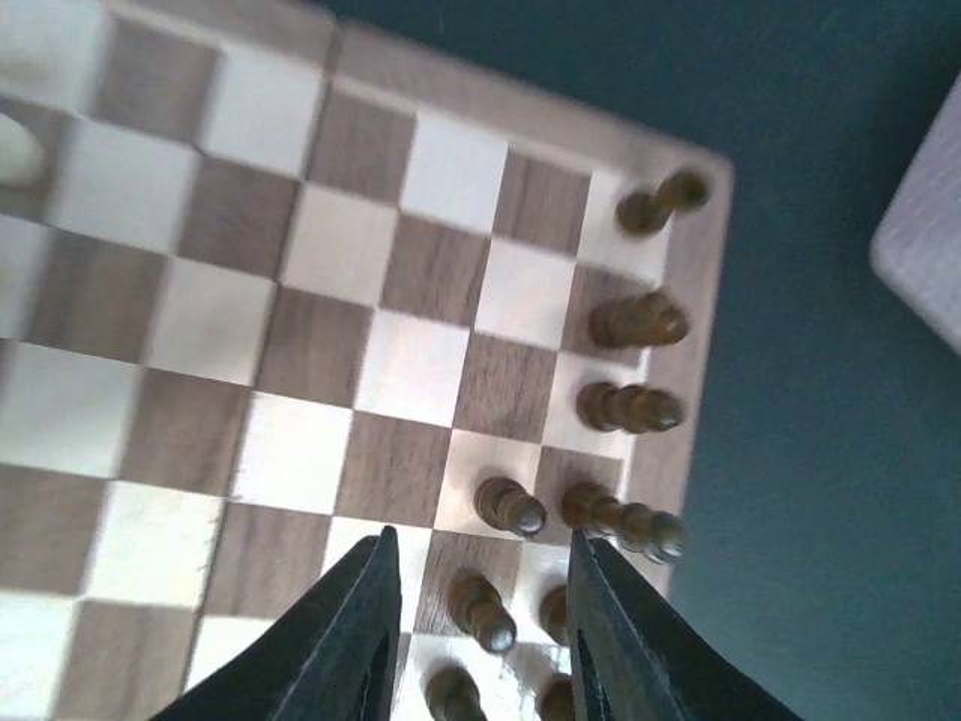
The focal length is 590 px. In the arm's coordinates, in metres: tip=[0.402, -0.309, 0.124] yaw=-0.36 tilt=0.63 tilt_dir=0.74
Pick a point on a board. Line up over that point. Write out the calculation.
Board: at (311, 251)
Going straight down, the gripper lands at: (400, 502)
Error right in the image ≈ -0.028 m
Error up in the image ≈ 0.072 m
Image right, in the arm's axes = (cos(yaw), sin(yaw)) = (cos(-0.36), sin(-0.36)) = (0.936, -0.352)
Image up, in the arm's axes = (-sin(yaw), cos(yaw)) = (0.352, 0.936)
Move = error right × image right + error up × image up = -0.028 × (0.936, -0.352) + 0.072 × (0.352, 0.936) = (-0.001, 0.077) m
New position = tip + move = (0.402, -0.309) + (-0.001, 0.077) = (0.401, -0.232) m
Length of the move = √((-0.001)² + 0.077²) = 0.077 m
Lined up already (within 0.02 m)? 0.077 ≥ 0.02, so no
